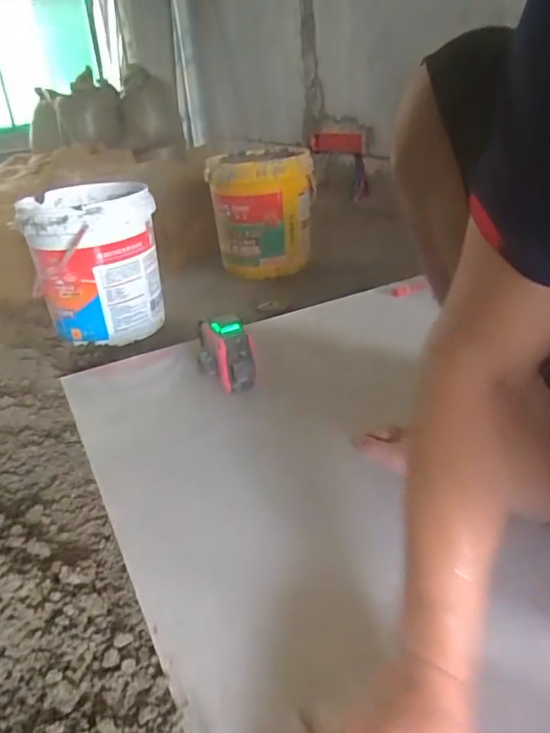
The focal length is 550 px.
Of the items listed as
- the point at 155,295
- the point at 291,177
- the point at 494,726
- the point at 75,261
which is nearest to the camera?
the point at 494,726

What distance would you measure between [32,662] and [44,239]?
941mm

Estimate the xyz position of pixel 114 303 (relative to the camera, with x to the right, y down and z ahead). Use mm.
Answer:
(-377, -151, 1262)

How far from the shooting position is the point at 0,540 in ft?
1.94

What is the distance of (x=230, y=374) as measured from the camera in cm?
86.3

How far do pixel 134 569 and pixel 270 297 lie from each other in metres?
1.10

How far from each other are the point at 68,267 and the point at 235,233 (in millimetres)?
651

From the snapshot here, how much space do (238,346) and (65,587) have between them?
0.44 meters

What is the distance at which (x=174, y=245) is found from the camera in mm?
1854

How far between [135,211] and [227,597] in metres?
0.93

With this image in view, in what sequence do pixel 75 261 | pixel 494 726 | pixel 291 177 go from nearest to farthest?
pixel 494 726 < pixel 75 261 < pixel 291 177

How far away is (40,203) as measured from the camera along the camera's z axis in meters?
1.32

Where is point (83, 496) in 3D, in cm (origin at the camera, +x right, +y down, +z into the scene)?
(-25.1, 16.8, 70.2)

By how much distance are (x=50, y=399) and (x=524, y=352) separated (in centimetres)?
78.5

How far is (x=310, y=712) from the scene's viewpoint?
0.44 metres

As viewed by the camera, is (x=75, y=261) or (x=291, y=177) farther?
(x=291, y=177)

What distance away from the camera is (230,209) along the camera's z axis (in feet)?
5.63

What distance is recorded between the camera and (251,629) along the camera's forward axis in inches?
21.13

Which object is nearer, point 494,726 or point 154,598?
point 494,726

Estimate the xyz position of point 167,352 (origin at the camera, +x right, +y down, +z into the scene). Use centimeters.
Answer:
(-22.0, -3.0, 110.4)

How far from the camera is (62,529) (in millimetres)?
646

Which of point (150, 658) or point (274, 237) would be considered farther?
point (274, 237)

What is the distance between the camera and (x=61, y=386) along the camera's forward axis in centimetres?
98.0
